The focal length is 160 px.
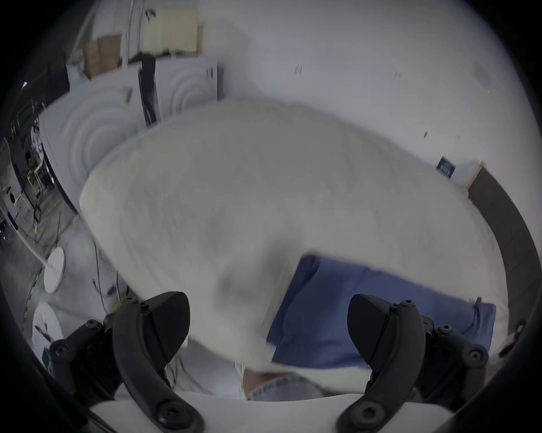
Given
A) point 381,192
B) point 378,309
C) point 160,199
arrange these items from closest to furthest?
1. point 378,309
2. point 160,199
3. point 381,192

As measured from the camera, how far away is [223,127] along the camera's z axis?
19.58 inches

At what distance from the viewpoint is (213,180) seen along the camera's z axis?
0.317 metres

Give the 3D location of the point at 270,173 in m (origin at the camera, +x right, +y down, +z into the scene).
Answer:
(-0.001, -0.093, 0.346)

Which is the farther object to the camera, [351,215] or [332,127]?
[332,127]

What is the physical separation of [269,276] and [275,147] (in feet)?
1.151

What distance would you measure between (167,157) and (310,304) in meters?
0.465

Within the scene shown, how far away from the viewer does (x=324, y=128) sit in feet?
2.040

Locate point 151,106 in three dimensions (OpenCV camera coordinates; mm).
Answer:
(-680, -631, 616)

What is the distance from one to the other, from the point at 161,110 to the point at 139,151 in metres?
0.509

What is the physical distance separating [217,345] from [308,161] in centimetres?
42.2

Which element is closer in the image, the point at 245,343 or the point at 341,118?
the point at 245,343

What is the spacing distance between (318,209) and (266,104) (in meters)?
0.811

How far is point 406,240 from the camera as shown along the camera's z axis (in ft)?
0.891

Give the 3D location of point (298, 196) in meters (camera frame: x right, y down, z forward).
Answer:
(0.053, -0.039, 0.310)

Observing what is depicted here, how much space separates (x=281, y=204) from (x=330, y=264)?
134 millimetres

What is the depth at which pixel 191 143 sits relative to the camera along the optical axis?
16.32 inches

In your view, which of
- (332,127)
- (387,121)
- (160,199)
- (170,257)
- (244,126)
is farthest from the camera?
(387,121)

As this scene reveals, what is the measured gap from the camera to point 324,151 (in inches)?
17.80

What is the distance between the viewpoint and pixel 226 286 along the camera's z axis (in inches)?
7.77

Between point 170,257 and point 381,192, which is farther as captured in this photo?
point 381,192

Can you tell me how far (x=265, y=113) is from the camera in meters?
0.649

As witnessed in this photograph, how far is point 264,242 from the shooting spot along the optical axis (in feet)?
0.796
